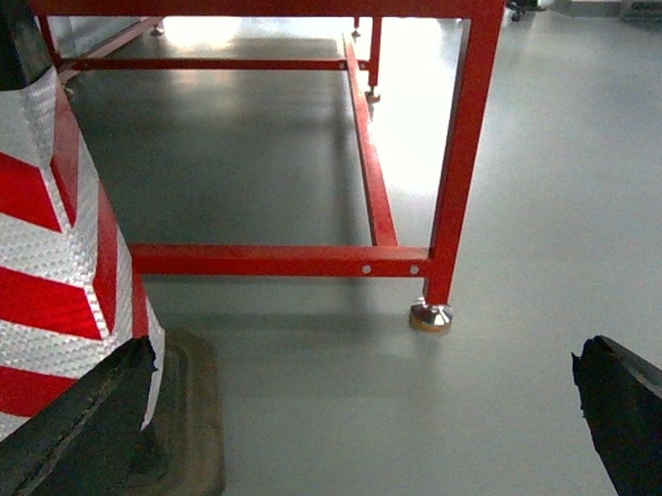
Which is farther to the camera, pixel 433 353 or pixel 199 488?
pixel 433 353

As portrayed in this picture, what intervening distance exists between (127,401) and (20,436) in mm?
19

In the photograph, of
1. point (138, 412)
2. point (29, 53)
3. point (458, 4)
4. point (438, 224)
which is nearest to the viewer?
point (138, 412)

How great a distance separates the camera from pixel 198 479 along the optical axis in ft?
2.21

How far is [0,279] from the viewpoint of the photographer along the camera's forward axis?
0.49 meters

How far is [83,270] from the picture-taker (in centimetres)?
51.2

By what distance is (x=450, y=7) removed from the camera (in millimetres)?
663

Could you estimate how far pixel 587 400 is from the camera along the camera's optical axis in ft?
0.32

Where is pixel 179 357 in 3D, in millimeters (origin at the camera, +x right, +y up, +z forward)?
(-245, -177, 853)

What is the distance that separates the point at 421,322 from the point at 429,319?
0.02 m

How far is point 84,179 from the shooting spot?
548 mm

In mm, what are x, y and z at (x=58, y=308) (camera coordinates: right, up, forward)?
(-269, -60, 514)

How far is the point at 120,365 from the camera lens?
8.7cm

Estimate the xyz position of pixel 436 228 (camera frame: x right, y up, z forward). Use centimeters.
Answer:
(17.3, 3.3, 88.0)

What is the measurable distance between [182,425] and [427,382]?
0.39 meters

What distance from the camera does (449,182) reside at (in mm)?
815

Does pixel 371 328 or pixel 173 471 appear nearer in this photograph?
pixel 173 471

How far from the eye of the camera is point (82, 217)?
0.53 meters

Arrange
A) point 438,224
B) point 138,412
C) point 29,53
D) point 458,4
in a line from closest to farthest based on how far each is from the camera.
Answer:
point 138,412, point 29,53, point 458,4, point 438,224

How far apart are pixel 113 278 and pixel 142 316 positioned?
5.6 cm

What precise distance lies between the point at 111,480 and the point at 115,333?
48.8 centimetres

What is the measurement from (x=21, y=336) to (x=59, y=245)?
10.7cm

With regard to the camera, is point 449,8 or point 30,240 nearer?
point 30,240
